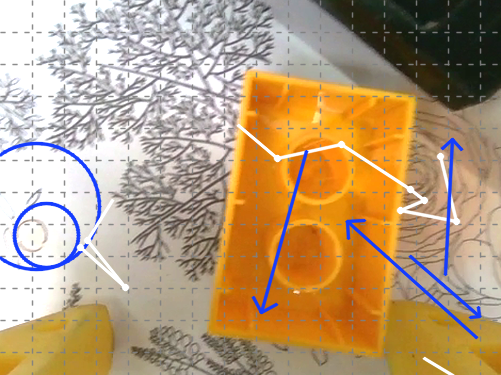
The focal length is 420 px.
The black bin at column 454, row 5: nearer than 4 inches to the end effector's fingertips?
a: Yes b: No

a

